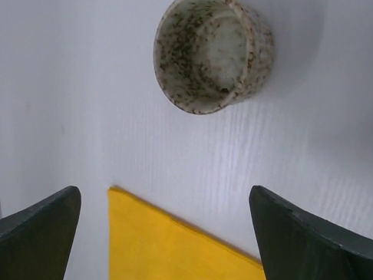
> How far should the hand move laterally to line up with the speckled cup at (214, 50)? In cm, please.
3.3 cm to the right
> Looking at this photo, what's the depth of the speckled cup at (214, 50)? In cm, please.
20.4 cm
